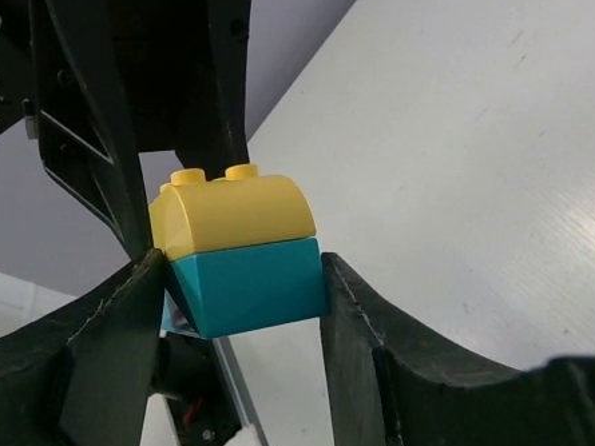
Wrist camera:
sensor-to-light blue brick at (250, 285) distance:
12.3 cm
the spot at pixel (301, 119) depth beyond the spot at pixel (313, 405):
18.9 cm
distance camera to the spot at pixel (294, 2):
73.0 cm
